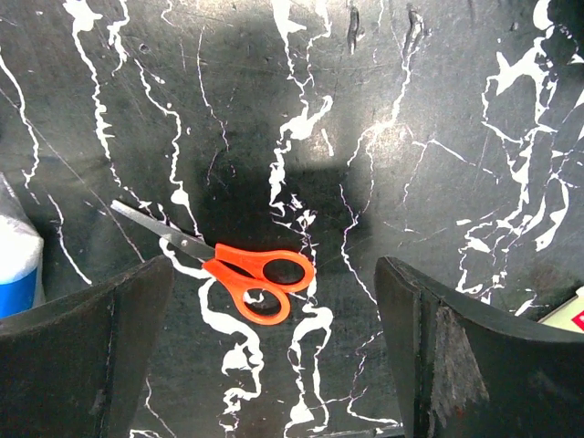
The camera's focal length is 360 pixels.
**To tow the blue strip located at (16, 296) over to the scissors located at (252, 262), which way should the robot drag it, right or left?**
right

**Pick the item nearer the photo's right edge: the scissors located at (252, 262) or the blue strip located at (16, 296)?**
the scissors

